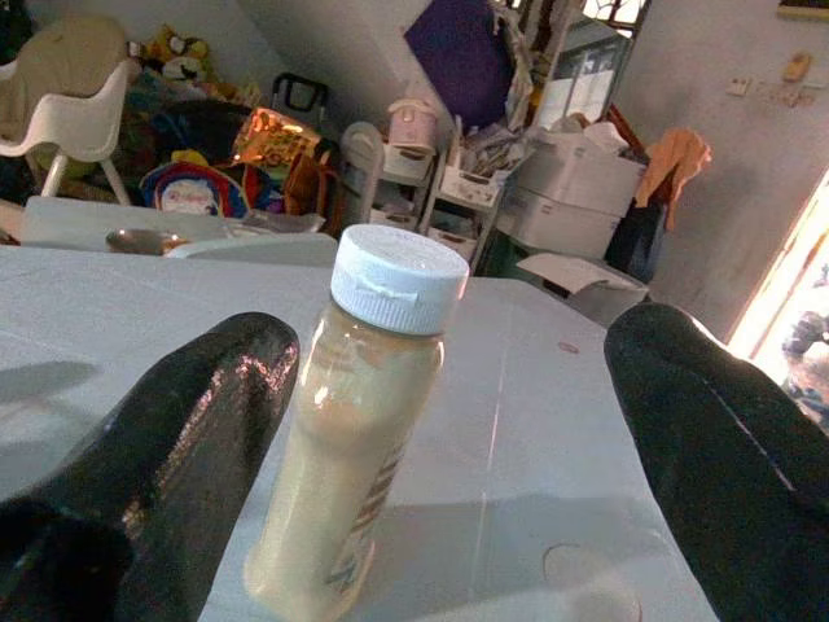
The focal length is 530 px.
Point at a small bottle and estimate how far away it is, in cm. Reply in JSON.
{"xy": [376, 359], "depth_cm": 15.2}
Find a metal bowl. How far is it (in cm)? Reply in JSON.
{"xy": [124, 240], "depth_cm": 108.0}
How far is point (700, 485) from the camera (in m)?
0.073
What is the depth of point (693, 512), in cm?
7.6
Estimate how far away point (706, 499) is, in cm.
7.2
